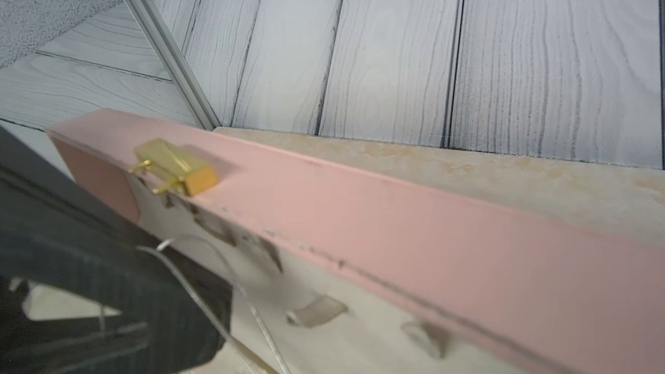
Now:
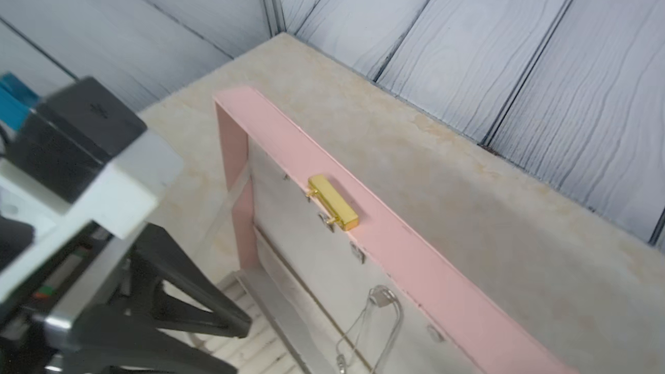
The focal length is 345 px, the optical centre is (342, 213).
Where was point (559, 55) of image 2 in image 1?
[479, 19]
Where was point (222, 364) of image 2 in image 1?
moved
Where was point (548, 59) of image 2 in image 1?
[470, 29]
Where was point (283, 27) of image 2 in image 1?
[218, 124]
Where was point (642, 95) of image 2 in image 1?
[579, 18]
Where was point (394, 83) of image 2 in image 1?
[334, 127]
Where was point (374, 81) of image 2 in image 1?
[316, 134]
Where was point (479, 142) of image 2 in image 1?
[438, 145]
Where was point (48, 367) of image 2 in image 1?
out of view
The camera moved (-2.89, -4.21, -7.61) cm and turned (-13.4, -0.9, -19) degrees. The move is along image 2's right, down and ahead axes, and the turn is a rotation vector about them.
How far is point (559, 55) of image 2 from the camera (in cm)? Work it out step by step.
In image 1: (479, 19)
Lens distortion: small, but non-square pixels can throw off triangulation
Estimated depth ≈ 38.2 cm
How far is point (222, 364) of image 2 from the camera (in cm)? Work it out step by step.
In image 1: it moved, so can't triangulate
Estimated depth ≈ 18.8 cm
